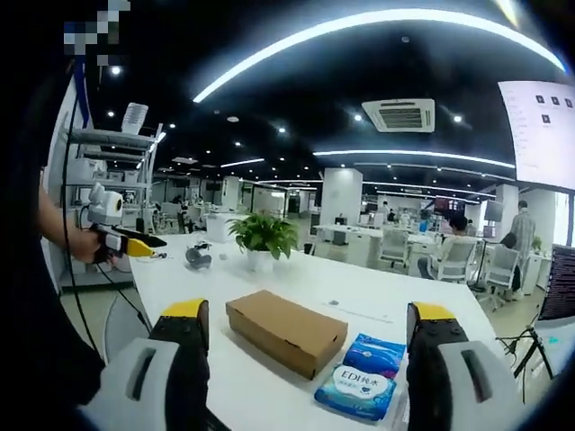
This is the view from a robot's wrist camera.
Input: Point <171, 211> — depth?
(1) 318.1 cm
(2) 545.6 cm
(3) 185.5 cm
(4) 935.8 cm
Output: (2) 545.6 cm
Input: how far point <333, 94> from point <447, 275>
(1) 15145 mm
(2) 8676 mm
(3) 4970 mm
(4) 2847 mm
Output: (4) 2847 mm
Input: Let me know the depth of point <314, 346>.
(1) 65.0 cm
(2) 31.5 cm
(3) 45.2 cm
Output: (2) 31.5 cm
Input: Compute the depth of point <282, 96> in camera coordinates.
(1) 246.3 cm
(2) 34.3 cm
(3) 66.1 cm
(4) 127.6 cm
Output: (1) 246.3 cm
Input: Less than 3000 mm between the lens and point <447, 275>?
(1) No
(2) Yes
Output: (2) Yes
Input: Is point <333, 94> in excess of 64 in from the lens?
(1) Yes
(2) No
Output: (1) Yes
